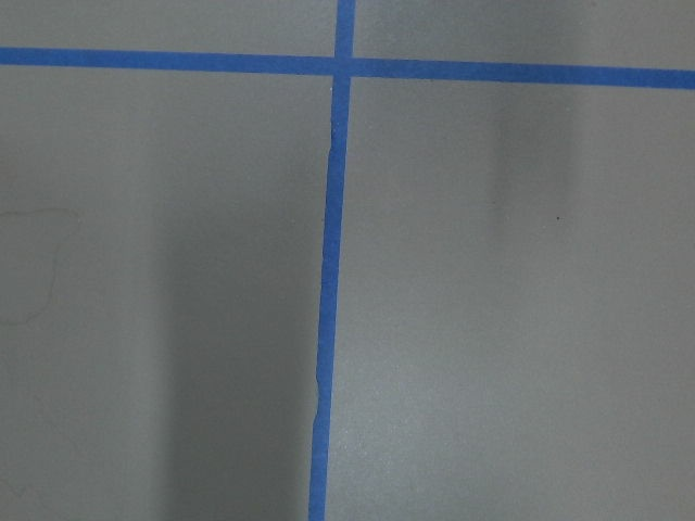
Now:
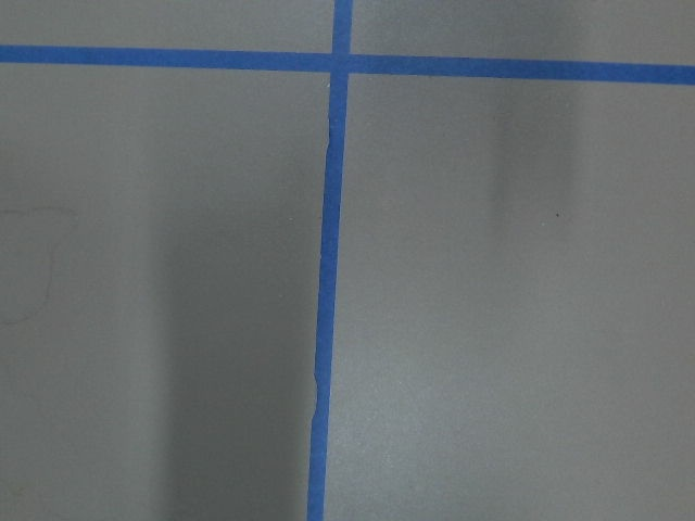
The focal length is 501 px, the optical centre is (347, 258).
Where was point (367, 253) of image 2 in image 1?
[369, 255]
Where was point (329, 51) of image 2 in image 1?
[331, 55]
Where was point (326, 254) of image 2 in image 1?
[328, 256]
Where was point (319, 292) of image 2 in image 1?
[321, 294]
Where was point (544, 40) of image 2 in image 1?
[545, 45]
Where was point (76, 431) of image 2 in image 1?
[78, 432]
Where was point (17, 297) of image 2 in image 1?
[20, 299]
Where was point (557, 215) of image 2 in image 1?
[558, 218]
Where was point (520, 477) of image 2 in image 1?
[521, 478]
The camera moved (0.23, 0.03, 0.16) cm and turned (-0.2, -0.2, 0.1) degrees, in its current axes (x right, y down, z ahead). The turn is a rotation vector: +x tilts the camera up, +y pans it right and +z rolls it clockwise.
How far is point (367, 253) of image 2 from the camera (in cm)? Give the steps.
Match in image 1: (369, 255)
Lens distortion: small
Without the rotation = (369, 255) rotated by (0.2, 0.2, -0.1) degrees = (371, 253)
Disparity in x = 371 − 367 = 4 px, too small to triangulate
Depth ≈ 29.4 cm
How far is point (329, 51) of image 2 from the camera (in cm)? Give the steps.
Match in image 1: (331, 55)
Lens distortion: small
Without the rotation = (331, 55) rotated by (0.2, 0.2, -0.1) degrees = (332, 53)
Disparity in x = 332 − 329 = 3 px, too small to triangulate
Depth ≈ 28.5 cm
